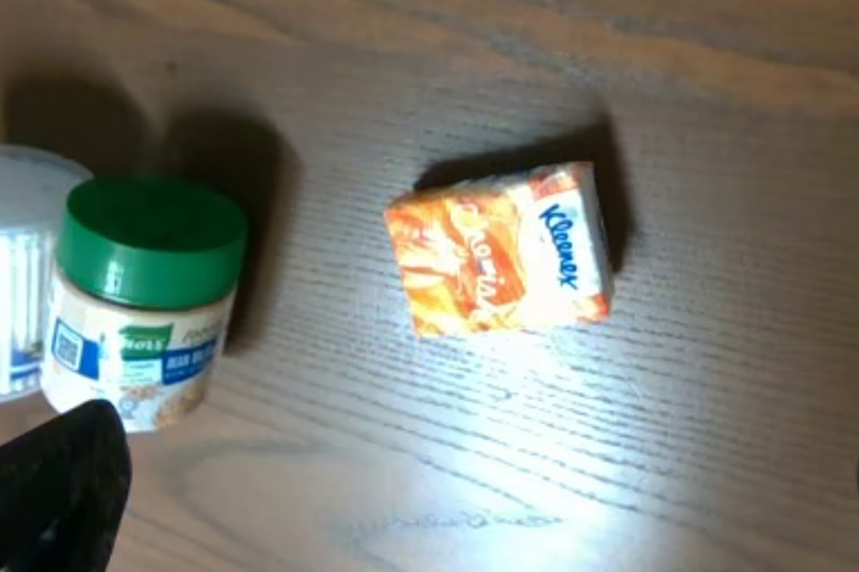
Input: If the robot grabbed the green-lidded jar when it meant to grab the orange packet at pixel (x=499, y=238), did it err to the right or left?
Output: left
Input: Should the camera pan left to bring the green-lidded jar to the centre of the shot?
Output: yes
